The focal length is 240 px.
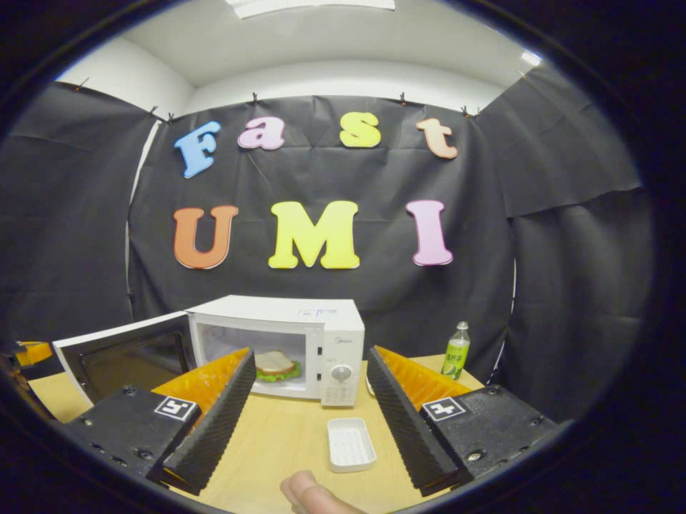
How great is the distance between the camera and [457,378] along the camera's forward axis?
0.520 meters

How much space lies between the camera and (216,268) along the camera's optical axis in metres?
0.797

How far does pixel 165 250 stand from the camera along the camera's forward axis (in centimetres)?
73.6

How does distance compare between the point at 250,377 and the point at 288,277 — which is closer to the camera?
the point at 250,377

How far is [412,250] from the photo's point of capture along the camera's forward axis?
0.868 m

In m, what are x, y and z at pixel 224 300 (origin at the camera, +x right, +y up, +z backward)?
(-0.355, -0.150, -0.613)

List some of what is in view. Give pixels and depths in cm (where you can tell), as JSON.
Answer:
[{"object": "sandwich", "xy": [275, 364], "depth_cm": 51.4}, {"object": "microwave", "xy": [303, 335]}]

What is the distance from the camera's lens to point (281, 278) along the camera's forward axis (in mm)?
845

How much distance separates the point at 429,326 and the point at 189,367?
853 mm

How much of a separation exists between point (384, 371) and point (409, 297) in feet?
2.589

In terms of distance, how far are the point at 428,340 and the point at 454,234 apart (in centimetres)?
50.3

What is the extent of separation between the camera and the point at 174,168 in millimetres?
729

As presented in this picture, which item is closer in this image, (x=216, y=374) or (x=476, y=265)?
(x=216, y=374)

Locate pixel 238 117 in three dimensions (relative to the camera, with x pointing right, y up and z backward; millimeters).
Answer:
(-452, 755, -790)

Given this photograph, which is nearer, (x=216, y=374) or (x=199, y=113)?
(x=216, y=374)

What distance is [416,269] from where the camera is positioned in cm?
85.7

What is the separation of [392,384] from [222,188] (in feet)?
3.130

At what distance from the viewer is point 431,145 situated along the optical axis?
2.980 feet
